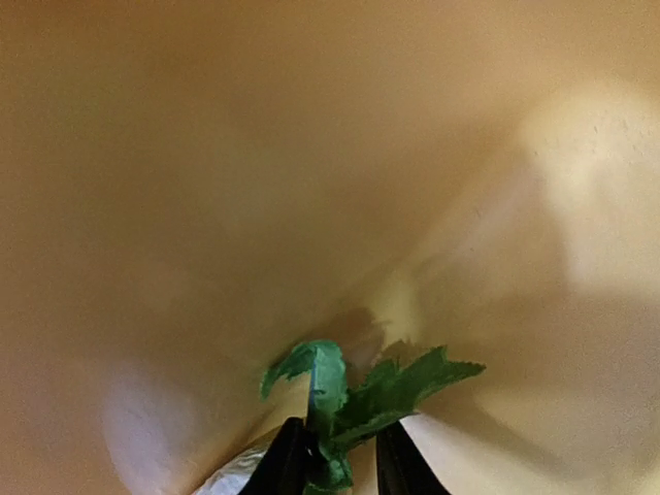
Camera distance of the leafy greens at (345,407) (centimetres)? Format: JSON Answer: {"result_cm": 8.9}
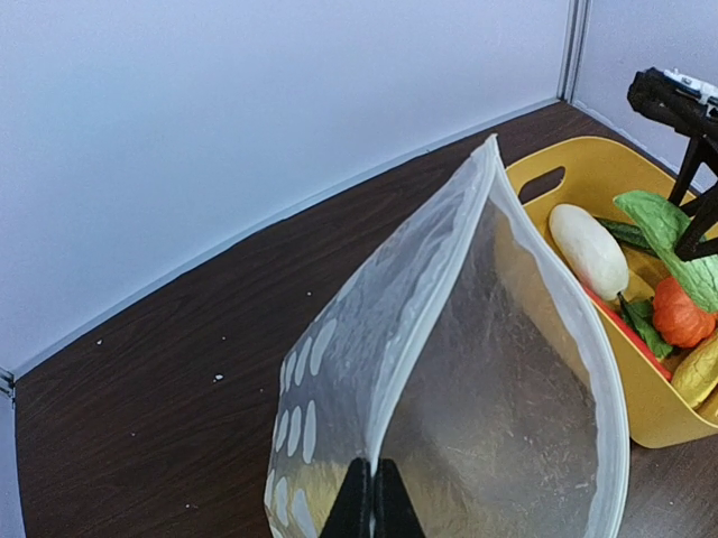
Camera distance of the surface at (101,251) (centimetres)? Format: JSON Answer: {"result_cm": 41.5}
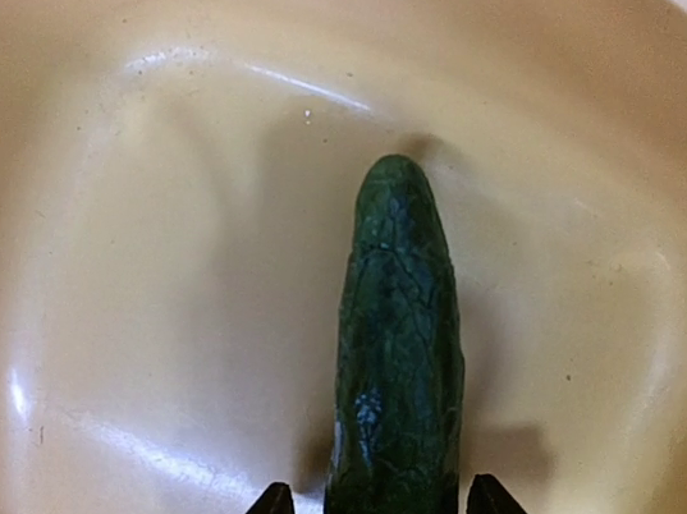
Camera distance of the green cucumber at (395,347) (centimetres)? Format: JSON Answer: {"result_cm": 7.4}
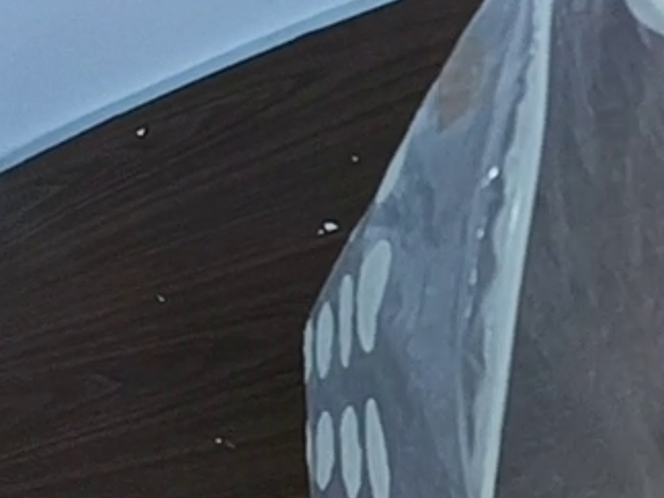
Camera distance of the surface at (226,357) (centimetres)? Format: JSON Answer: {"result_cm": 40.6}
